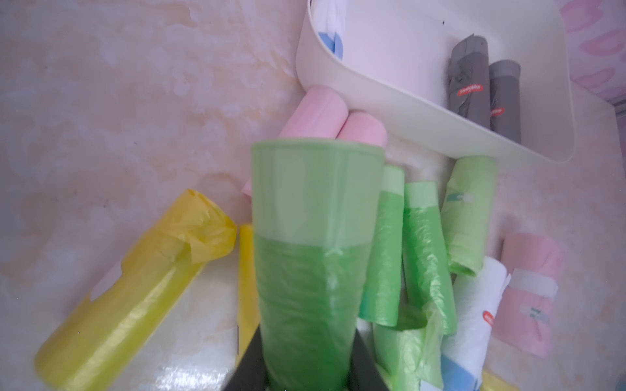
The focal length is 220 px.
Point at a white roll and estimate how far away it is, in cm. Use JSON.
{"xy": [479, 291], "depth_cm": 24.0}
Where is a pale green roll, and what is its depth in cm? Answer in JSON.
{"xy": [407, 345], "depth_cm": 19.2}
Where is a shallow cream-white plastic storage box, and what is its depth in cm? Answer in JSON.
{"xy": [385, 88], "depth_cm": 20.2}
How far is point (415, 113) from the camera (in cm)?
22.6
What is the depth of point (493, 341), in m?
0.279
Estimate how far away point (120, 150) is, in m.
0.193
